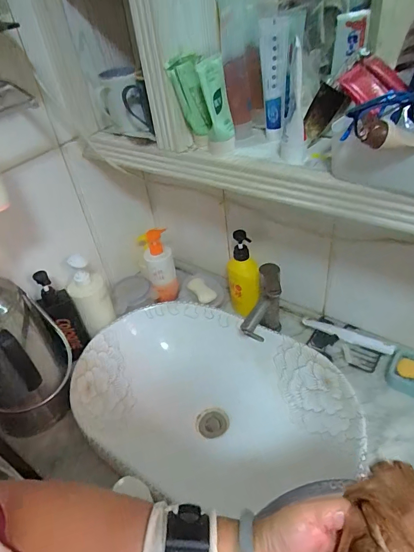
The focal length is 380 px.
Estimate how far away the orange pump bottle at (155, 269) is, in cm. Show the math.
Edge pixels: (150, 229), (169, 301)
Actual span ≈ 19.3 cm
Span in the image = sqrt((169 - 150)^2 + (301 - 229)^2) = 74 px
Depth = focal length * actual span / span in the image = 380 * 19.3 / 74 = 99.1 cm
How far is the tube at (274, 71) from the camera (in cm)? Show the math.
Edge pixels: (274, 16), (273, 141)
Actual span ≈ 19.1 cm
Span in the image = sqrt((274 - 273)^2 + (141 - 16)^2) = 125 px
Depth = focal length * actual span / span in the image = 380 * 19.1 / 125 = 58.1 cm
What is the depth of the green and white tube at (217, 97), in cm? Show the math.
Edge pixels: (208, 56), (224, 154)
Actual span ≈ 15.1 cm
Span in the image = sqrt((224 - 208)^2 + (154 - 56)^2) = 99 px
Depth = focal length * actual span / span in the image = 380 * 15.1 / 99 = 58.0 cm
